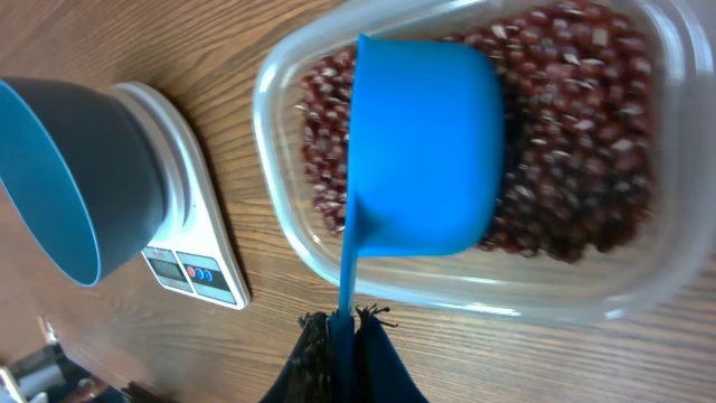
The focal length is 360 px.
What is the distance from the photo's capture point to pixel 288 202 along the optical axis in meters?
0.175

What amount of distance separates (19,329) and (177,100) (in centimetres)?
98.4

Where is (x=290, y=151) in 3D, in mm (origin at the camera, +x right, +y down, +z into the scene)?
(-31, -23, 173)

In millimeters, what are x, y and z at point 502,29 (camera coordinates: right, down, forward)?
(53, -61, 130)

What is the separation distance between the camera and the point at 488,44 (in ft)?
0.440

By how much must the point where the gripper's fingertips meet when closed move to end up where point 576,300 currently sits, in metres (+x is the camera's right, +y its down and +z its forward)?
(0.073, -0.002, 0.024)

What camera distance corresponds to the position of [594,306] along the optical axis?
0.115 metres

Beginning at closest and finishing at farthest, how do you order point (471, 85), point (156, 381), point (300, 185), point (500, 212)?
point (471, 85) → point (500, 212) → point (300, 185) → point (156, 381)

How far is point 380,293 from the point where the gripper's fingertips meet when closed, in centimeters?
7.1

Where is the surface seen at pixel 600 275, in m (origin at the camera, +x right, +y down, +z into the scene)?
(0.081, 0.025, 0.119)

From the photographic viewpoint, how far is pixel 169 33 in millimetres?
288

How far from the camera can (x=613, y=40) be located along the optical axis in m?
0.109

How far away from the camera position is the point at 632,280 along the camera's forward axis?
108mm

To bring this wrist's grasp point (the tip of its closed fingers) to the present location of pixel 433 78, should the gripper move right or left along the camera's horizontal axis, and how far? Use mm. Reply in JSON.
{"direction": "right", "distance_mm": 25}

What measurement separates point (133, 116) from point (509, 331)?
30.5cm

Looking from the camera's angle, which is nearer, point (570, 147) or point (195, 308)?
point (570, 147)

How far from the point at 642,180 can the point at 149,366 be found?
709mm

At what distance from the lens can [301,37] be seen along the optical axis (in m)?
0.136

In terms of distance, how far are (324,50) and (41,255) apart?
877 millimetres

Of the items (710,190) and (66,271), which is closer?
(710,190)

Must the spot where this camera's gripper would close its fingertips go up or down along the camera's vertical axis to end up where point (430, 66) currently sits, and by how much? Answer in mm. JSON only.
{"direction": "up", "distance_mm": 77}

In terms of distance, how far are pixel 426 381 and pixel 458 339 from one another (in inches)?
2.05

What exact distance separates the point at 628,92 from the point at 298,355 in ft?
0.401

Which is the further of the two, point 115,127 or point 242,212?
point 242,212

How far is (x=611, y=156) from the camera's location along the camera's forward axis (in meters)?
0.118

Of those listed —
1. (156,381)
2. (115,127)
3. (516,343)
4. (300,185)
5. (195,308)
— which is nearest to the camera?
(300,185)

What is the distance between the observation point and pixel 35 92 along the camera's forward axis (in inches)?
9.06
